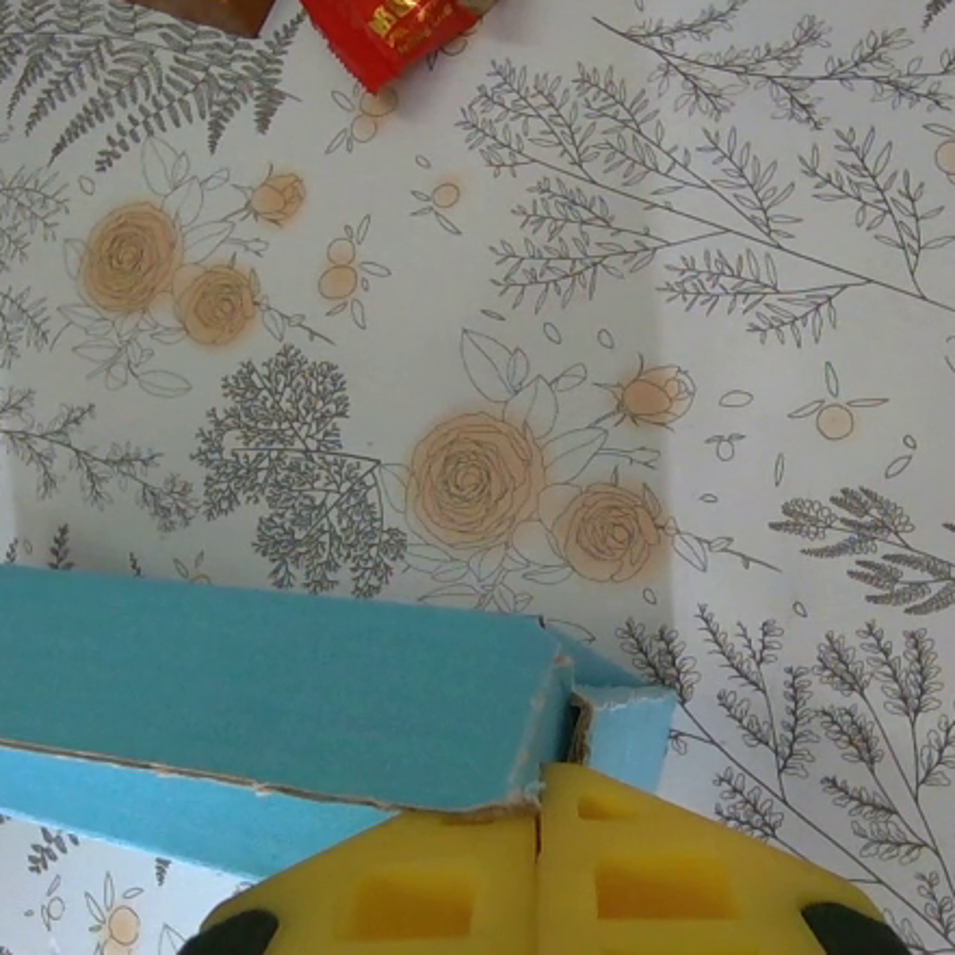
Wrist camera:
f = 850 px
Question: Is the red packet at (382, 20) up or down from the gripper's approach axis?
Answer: up

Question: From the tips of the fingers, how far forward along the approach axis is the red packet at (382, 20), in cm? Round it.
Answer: 22

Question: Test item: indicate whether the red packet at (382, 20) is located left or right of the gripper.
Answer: left

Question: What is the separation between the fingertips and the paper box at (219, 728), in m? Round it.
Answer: 0.04

